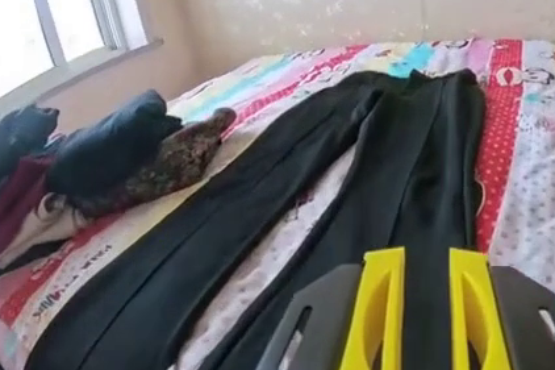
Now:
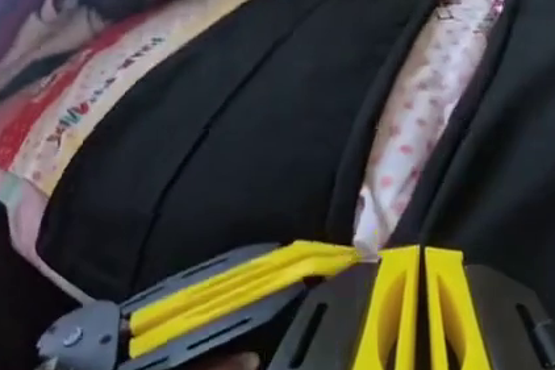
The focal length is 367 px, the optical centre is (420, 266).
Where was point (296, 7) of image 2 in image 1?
[190, 224]
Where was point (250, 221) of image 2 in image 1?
out of view
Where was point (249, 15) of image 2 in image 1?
[161, 231]
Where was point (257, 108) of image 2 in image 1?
[139, 311]
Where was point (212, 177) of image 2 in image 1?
[107, 356]
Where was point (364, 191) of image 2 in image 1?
out of view
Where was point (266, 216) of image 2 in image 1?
out of view
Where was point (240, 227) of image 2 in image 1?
out of view
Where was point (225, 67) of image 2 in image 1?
[133, 278]
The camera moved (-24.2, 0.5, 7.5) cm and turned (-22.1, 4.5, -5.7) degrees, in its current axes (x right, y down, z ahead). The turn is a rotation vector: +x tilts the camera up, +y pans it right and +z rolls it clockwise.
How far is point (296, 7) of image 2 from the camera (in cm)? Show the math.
Same point in image 1: (190, 224)
Lens distortion: too large to triangulate
Depth ≈ 34.0 cm
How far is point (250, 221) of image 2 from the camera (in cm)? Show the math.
Same point in image 1: out of view, so can't triangulate
Depth ≈ 21.9 cm
